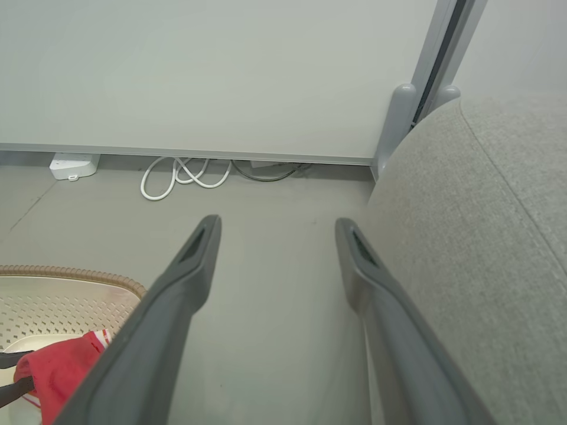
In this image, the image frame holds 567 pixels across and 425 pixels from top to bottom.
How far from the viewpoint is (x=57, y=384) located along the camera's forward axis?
9.97 inches

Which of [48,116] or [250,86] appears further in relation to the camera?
[48,116]

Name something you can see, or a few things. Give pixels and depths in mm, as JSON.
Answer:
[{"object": "grey floor", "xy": [270, 195], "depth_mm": 645}, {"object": "pale wall panel", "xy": [170, 71], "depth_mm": 495}]

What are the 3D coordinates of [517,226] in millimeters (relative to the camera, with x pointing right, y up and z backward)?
(129, -8, -156)

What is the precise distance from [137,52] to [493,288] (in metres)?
0.574

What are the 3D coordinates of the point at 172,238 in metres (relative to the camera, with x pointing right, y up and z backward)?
(-0.213, -0.050, -0.550)

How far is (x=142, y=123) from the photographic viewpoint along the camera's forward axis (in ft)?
1.876

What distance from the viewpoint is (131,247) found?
1.745 ft

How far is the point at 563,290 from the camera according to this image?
126 mm

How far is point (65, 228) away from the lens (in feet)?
1.824

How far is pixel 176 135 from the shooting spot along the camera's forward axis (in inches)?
23.23

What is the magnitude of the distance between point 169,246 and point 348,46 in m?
0.467

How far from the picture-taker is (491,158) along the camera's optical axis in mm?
195

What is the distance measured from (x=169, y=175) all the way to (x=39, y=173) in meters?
0.315

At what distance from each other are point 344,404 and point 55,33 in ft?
2.358

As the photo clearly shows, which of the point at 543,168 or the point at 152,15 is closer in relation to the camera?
the point at 543,168

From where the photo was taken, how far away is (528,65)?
464 mm

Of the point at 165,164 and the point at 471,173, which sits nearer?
the point at 471,173
